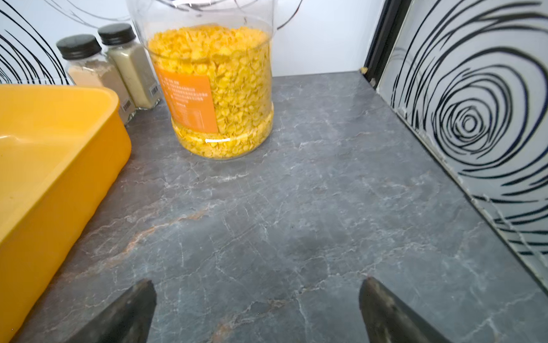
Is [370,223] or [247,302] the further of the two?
[370,223]

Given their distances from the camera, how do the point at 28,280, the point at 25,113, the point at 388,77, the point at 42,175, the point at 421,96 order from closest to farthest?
the point at 28,280 → the point at 42,175 → the point at 25,113 → the point at 421,96 → the point at 388,77

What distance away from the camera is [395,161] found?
0.270 meters

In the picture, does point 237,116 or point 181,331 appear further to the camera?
point 237,116

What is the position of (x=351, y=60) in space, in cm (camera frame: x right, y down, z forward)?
(15.5, -21.1, 44.1)

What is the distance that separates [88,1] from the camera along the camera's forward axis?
0.316 meters

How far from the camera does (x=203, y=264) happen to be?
18.2 cm

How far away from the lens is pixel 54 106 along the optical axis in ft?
0.804

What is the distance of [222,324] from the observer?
0.513ft

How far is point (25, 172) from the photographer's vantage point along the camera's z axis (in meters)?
0.228

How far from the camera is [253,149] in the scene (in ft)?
0.878

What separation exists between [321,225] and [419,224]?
0.095 m

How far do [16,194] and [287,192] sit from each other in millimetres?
302

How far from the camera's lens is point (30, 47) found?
0.343 metres

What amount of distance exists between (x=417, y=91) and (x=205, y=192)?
1.225 feet

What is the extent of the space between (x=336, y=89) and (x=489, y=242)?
0.270 meters

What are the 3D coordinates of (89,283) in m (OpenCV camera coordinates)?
(-0.158, 0.089, 0.167)

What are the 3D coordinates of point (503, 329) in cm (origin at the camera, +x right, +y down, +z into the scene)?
(16.4, 10.6, 16.7)

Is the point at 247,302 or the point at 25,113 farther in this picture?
the point at 25,113

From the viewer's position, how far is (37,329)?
0.481 feet

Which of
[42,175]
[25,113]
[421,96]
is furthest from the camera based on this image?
[421,96]

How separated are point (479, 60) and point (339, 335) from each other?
0.333 metres

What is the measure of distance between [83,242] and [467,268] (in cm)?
34.6
